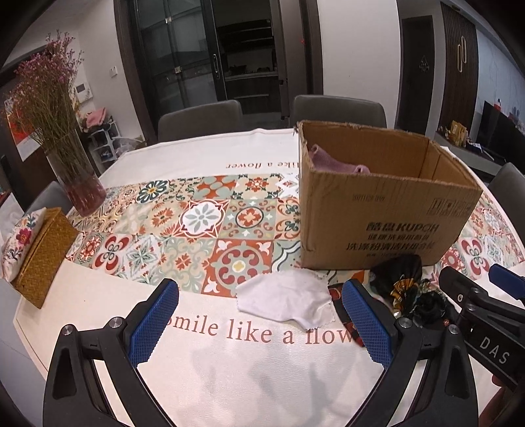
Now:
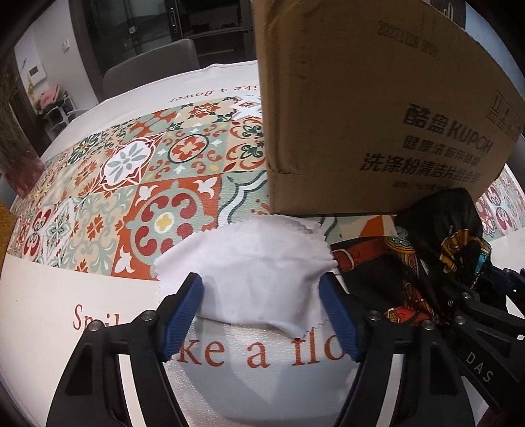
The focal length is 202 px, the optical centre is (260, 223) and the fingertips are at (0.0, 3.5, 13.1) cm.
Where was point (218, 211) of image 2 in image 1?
[271, 263]
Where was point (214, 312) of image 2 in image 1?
[268, 314]
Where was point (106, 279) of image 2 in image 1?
[197, 295]
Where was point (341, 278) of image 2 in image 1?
[333, 302]
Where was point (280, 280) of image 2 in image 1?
[302, 301]
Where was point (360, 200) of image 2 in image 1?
[349, 263]
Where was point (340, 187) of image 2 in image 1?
[337, 257]
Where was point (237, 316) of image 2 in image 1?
[280, 317]
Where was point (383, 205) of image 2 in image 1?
[363, 265]
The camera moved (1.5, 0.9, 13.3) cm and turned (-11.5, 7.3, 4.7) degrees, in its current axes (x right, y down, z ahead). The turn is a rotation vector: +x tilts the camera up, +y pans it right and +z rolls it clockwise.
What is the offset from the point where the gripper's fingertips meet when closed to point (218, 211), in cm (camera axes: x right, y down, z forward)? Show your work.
Same point in image 1: (271, 263)
Lens distortion: small
Corrected for the turn = (271, 263) rotated by (11.5, -7.3, -4.7) degrees = (247, 222)
Shift in x = 247 - 218 = 29 px
Pixels from centre = 247 - 260 = -13 px
Depth = (focal length * move right - pixels from centre * move ahead) / shift = (202 * 1.5 - (-13) * 13.3) / 29 = (303 - (-172.9)) / 29 = 475.9 / 29 = 16.4 cm
Right of the camera = (x - centre x) * depth / focal length = (218 - 260) * 16.4 / 202 = -3.4 cm
Down from the camera = (y - centre y) * depth / focal length = (211 - 223) * 16.4 / 202 = -1.0 cm
From the fingertips = (right, down, depth) - fingertips = (-3.4, -1.0, 16.4) - (0.0, 3.5, 13.1) = (-3.4, -4.5, 3.3) cm
Between the fingers? no
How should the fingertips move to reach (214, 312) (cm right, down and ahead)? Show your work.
Same point in image 1: (268, 314)
Lens distortion: too large to triangulate
Depth by eye ~ 11.7 cm
Right of the camera ~ -2.9 cm
Down from the camera ~ 5.6 cm
From the fingertips = (right, down, depth) - fingertips = (-2.9, 5.6, 11.7) - (0.0, 3.5, 13.1) = (-2.9, 2.1, -1.4) cm
Between the fingers? maybe
